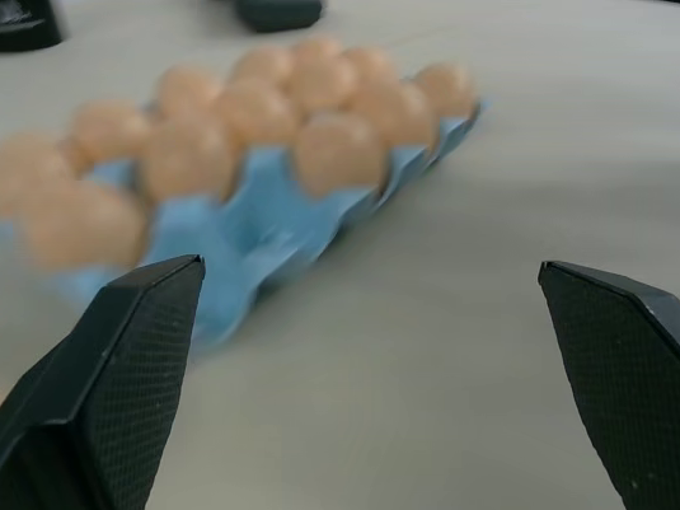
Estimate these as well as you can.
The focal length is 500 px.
Find the distance between the spot at [567, 346] and the camera. Roughly is fine.
It's about 93 millimetres away.

The spot at [95, 504] to the spot at [176, 139], how far? Roughly is fine.
It comes to 159 millimetres.

Does the gap between the lens and the spot at [186, 200] exceed 400 millimetres? Reply YES or NO.
NO

Tell me the distance between the camera and the spot at [142, 241]. Roughly is fine.
That's 185 millimetres.

Is the distance from the camera to the spot at [74, 260] greater than the distance to the spot at [176, 139]? Reply YES or NO.
NO

What is the Euclidean distance between the spot at [567, 346] and the spot at [305, 285]? Roughly is fine.
About 127 millimetres apart.

Depth reading at the spot at [95, 504]? Roughly is fine.
Looks like 63 millimetres.

So how far away from us is the spot at [305, 285] in this picture? Roughly is fine.
Its depth is about 207 millimetres.

